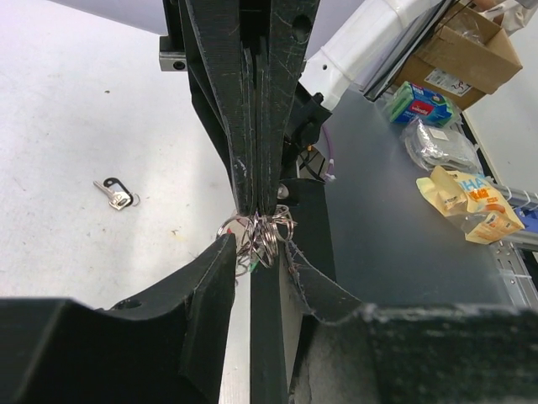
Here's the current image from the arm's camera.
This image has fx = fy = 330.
the key at column 118, row 198 offset from fingertips along pointing direction: 19.6 cm
